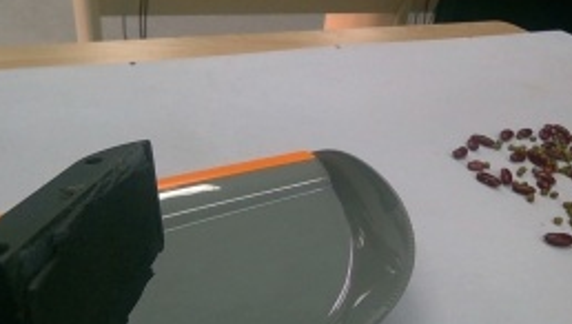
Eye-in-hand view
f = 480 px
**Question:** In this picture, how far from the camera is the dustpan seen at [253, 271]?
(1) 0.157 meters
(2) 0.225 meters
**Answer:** (2)

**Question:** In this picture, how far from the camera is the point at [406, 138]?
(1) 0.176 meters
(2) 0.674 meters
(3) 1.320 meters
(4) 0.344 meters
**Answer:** (4)

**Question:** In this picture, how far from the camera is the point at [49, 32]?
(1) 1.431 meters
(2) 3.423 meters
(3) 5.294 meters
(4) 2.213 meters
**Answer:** (4)

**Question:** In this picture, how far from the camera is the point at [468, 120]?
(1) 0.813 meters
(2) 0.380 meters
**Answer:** (2)

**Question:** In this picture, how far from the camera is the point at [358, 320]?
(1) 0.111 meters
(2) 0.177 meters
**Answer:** (2)

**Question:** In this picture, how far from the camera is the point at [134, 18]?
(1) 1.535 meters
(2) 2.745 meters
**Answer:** (1)

